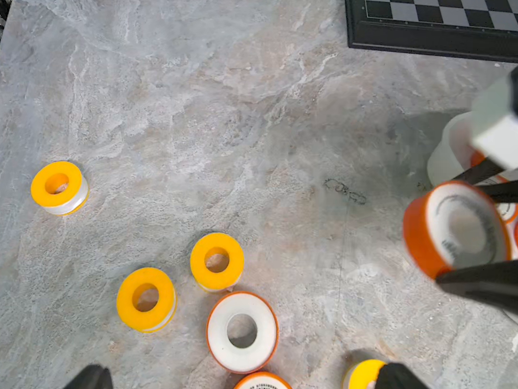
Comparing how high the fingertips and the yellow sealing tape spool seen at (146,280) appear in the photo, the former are lower.
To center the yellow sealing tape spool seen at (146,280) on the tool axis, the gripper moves 105 millimetres left and 146 millimetres down.
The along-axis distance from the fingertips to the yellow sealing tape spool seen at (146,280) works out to 205 millimetres.
